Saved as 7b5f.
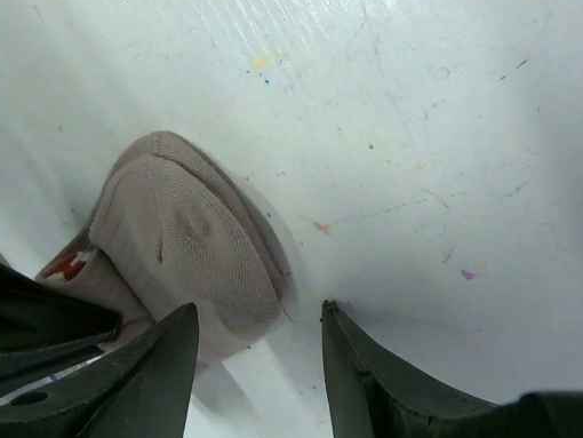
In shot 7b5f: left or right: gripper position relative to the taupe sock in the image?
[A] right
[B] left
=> [A]
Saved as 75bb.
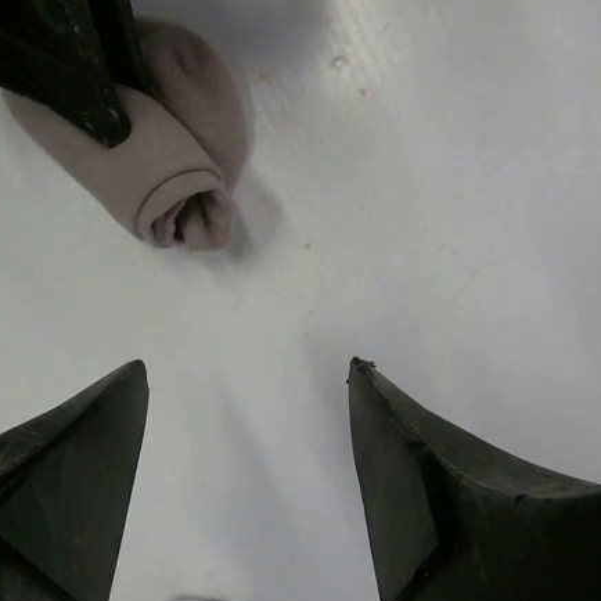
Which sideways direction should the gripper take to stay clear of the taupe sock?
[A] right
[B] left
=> [A]
